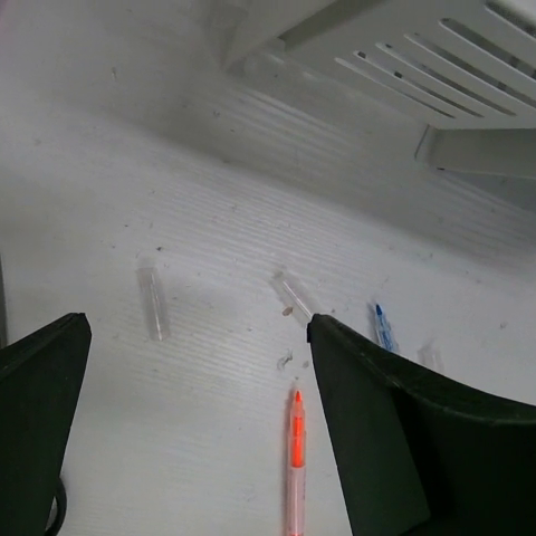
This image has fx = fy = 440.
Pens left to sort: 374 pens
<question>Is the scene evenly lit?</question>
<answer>No, the lighting is uneven, with a shadow across the upper part of the surface.</answer>
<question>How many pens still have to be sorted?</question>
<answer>374 pens</answer>
<question>Does the orange pen at pixel (296, 447) lie left or right of the jaws?</question>
<answer>right</answer>
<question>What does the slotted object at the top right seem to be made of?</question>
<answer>Probably plastic</answer>
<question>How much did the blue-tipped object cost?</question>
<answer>The photo can't show what it cost, so I can't tell.</answer>
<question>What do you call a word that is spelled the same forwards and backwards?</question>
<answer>It is called a palindrome.</answer>
